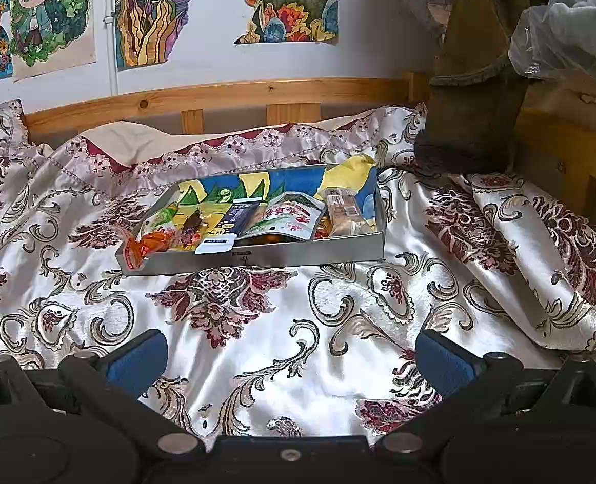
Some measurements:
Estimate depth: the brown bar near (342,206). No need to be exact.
50cm.
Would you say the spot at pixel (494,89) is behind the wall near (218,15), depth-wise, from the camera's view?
No.
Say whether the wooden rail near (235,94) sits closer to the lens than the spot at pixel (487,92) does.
No.
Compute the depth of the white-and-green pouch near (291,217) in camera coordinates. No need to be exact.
47cm.
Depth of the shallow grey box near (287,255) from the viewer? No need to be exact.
45cm.
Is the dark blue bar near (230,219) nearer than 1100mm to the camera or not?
Yes.
